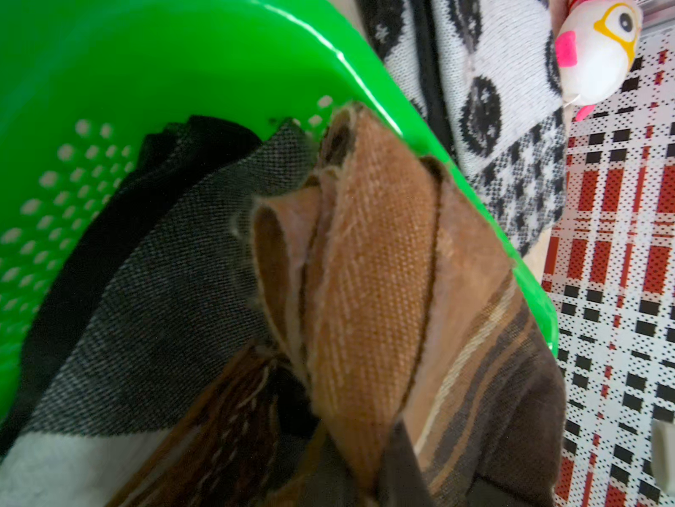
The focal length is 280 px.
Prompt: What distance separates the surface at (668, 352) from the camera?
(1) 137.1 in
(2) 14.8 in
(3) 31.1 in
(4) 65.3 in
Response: 2

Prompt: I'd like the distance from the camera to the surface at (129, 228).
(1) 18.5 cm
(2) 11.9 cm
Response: 2

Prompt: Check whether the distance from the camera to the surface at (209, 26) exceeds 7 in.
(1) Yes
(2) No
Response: 2

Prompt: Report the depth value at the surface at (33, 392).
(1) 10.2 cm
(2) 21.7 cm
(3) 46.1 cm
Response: 1

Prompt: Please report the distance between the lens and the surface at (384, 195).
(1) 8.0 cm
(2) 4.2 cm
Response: 1

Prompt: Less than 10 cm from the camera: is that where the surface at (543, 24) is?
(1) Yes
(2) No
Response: 2

